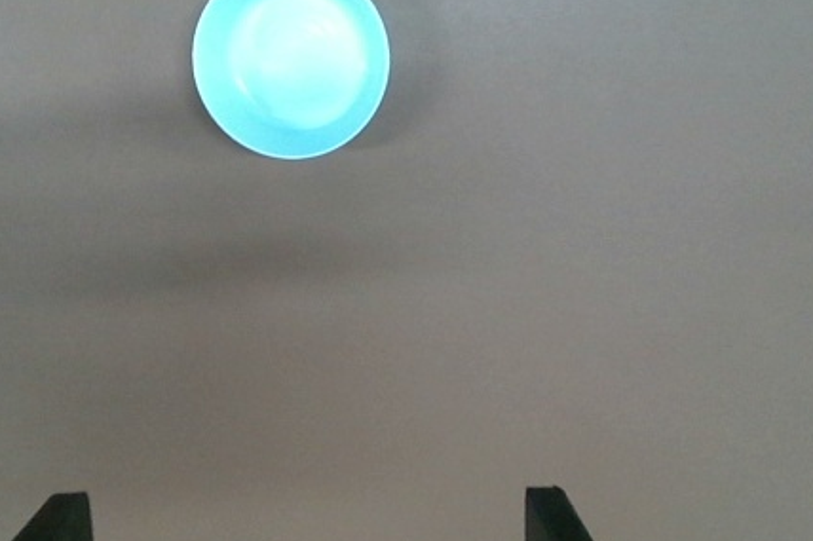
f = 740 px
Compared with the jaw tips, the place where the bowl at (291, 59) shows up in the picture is higher.
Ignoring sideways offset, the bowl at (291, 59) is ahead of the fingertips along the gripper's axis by 33.8cm.
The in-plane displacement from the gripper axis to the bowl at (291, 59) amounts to 3.0cm to the left and 13.7cm up.
